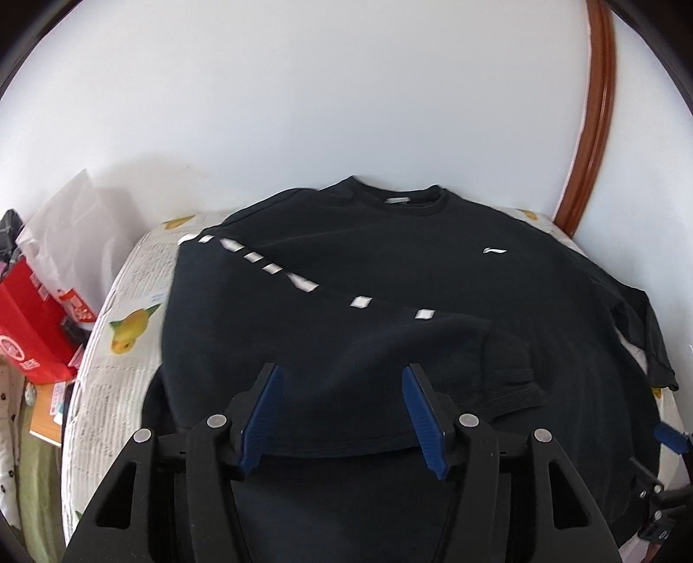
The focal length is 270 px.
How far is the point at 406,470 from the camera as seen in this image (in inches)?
5.90

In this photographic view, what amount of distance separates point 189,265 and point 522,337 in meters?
0.35

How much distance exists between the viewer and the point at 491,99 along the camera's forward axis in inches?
13.43

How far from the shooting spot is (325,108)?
1.118 ft

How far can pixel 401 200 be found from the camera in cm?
43.2

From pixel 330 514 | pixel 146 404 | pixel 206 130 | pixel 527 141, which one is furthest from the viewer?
pixel 527 141

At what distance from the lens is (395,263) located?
1.011 feet

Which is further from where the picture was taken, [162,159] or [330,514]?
[162,159]

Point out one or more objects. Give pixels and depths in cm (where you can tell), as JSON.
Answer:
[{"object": "red box", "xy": [30, 320]}, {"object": "ribbed cuff", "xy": [515, 385], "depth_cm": 18.9}, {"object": "white bag", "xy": [69, 234]}, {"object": "black sweatshirt", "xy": [433, 277], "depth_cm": 29.8}]

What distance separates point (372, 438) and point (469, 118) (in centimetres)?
53.1

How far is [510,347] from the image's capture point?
0.716 feet

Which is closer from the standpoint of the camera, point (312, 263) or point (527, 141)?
point (312, 263)

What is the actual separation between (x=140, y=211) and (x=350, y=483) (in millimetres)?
541

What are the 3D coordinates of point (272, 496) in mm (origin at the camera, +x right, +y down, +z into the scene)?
(-46, 130, 137)

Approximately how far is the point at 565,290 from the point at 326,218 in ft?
1.20

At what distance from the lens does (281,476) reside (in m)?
0.15

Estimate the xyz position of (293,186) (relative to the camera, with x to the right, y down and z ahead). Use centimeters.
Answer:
(-8.5, -19.8, 42.9)

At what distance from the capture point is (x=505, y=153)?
428mm
